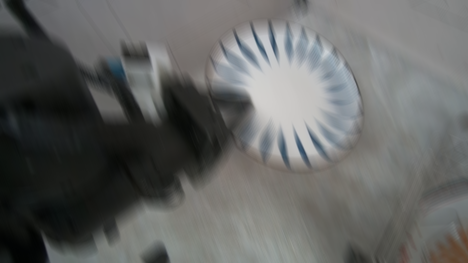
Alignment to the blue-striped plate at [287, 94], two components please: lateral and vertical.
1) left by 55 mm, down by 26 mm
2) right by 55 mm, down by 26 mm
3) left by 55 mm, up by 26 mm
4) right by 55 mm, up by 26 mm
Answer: 4) right by 55 mm, up by 26 mm
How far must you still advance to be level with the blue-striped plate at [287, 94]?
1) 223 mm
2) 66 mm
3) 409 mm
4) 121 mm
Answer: 1) 223 mm
